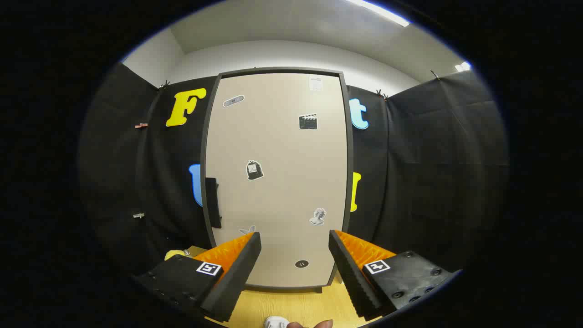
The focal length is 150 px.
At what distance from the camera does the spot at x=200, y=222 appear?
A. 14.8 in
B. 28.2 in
B. 28.2 in
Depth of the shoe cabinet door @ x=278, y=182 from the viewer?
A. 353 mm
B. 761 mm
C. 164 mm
A. 353 mm
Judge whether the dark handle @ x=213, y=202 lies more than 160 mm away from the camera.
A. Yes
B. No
A. Yes
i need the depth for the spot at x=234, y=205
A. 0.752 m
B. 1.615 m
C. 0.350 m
C. 0.350 m
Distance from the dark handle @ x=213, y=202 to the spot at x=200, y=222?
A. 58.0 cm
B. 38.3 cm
A. 58.0 cm
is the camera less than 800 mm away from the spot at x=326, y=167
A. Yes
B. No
A. Yes
